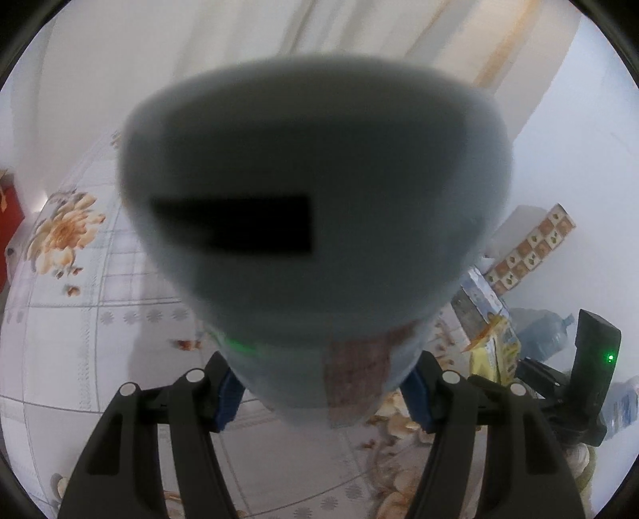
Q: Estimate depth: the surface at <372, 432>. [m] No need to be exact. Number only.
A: 0.19
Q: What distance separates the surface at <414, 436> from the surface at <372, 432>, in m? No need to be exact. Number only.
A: 0.05
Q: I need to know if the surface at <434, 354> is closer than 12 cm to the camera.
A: No.
